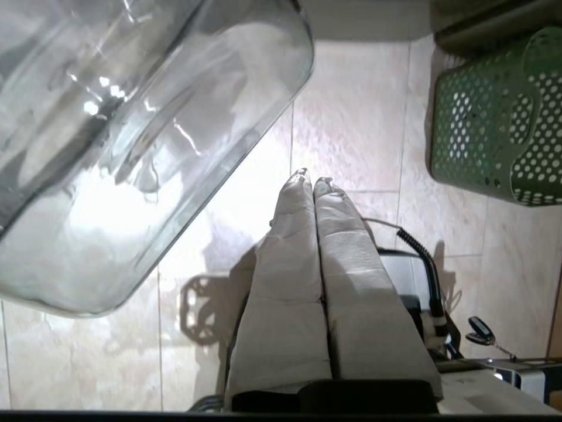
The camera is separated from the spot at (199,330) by 100.2 cm.
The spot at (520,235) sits 130.0 cm from the camera.
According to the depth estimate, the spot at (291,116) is 100.0 cm from the camera.
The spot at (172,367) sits 99.4 cm from the camera.
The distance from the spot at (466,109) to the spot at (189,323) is 87.8 cm.
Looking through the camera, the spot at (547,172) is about 99.9 cm away.
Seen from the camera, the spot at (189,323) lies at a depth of 99.4 cm.
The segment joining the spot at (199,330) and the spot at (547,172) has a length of 99.2 cm.
